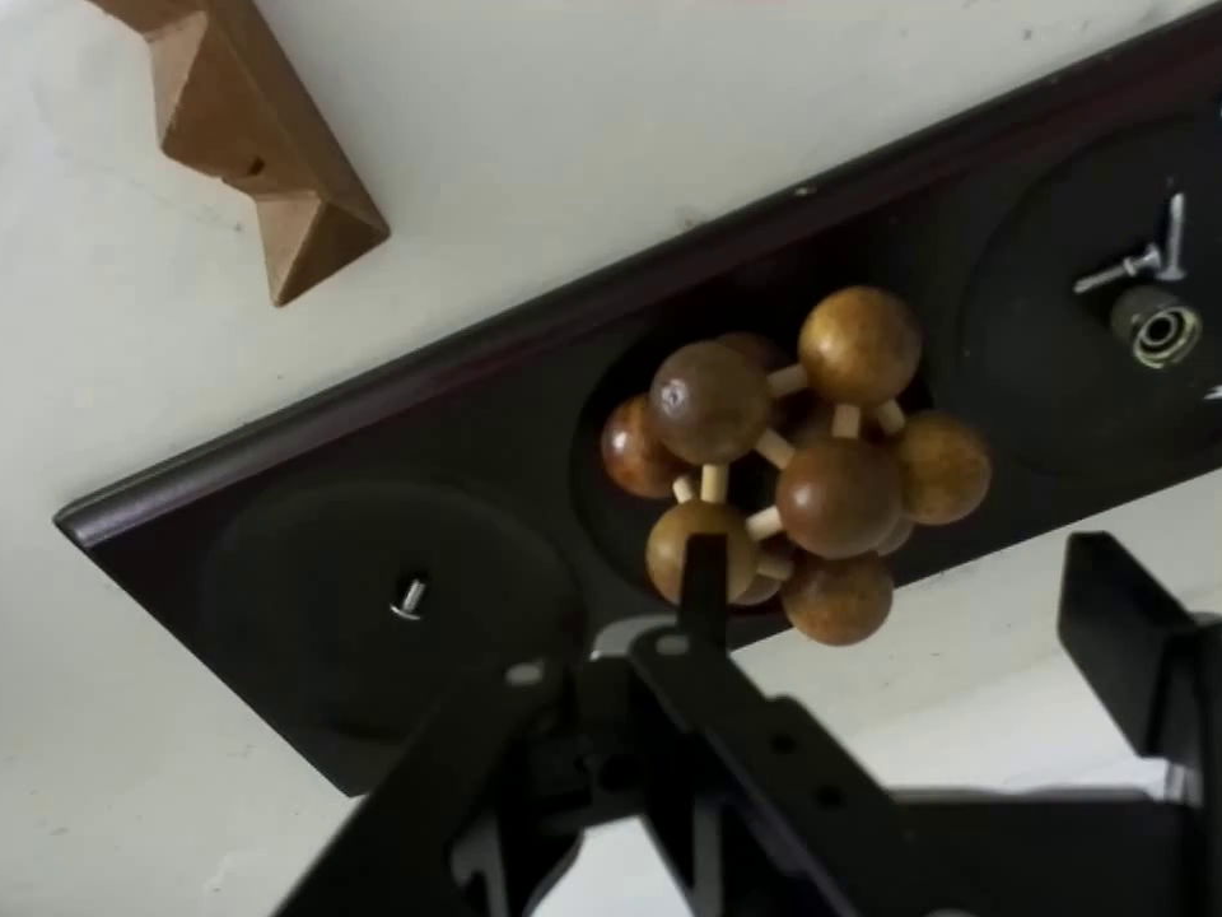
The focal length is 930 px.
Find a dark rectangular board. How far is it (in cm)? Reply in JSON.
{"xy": [421, 420], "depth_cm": 20.4}
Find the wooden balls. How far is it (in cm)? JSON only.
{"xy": [838, 498], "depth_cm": 16.9}
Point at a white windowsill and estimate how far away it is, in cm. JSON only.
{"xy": [521, 139], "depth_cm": 18.4}
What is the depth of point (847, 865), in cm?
7.6
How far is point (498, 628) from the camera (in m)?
0.24
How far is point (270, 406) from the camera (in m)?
0.21
